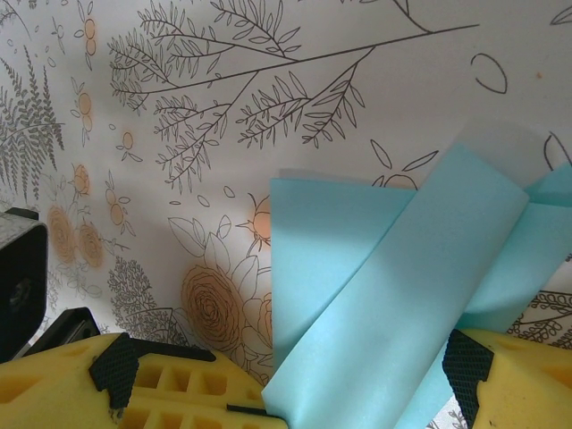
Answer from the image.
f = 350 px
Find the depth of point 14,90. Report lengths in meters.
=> 0.236 meters
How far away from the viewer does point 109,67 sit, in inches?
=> 6.5 inches
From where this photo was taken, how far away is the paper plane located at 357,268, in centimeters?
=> 10.5 centimeters
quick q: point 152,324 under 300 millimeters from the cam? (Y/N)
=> Y
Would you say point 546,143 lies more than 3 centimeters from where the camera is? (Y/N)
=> Y
